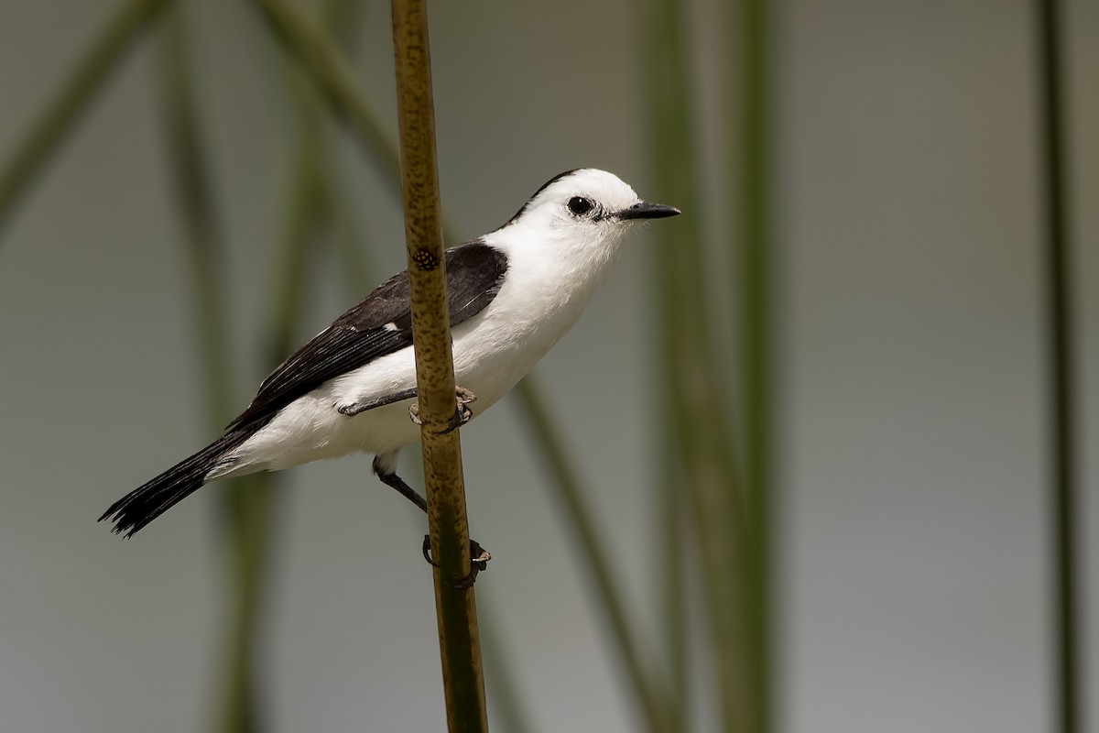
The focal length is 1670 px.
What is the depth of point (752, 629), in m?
0.274
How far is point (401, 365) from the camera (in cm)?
33.5
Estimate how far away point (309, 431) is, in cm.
34.2
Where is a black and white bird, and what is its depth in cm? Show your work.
Position in the image: (377, 344)
Edge pixels: (117, 529), (654, 203)
Span in the image = sqrt((654 - 117)^2 + (529 - 203)^2) = 628 px
Real span: about 12.8 cm
Distance from the camera = focal length * real span / span in the image = 1670 * 12.8 / 628 = 34.0 cm
